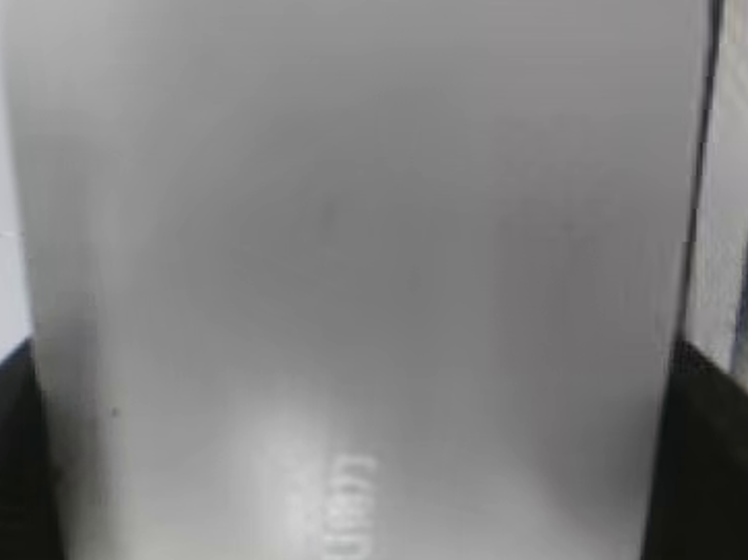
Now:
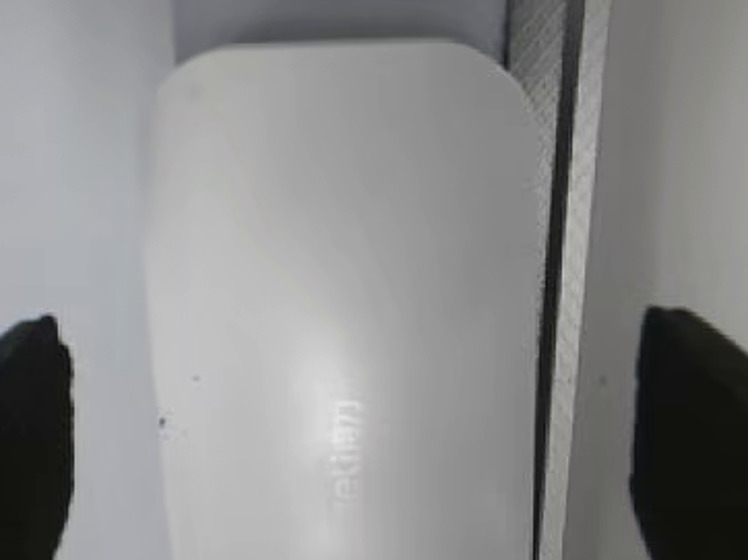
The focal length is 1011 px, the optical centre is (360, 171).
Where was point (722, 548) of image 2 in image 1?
on the gripper
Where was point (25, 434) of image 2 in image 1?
on the gripper
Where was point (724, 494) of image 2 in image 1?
on the gripper
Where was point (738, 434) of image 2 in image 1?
on the gripper
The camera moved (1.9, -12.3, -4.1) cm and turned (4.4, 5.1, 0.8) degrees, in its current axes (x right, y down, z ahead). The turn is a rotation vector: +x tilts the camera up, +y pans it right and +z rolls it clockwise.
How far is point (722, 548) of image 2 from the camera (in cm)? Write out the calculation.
In image 1: it moves with the camera, so can't triangulate
Depth by eye ≈ 9.6 cm
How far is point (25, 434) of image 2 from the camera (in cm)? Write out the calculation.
In image 1: it moves with the camera, so can't triangulate
Depth by eye ≈ 10.3 cm
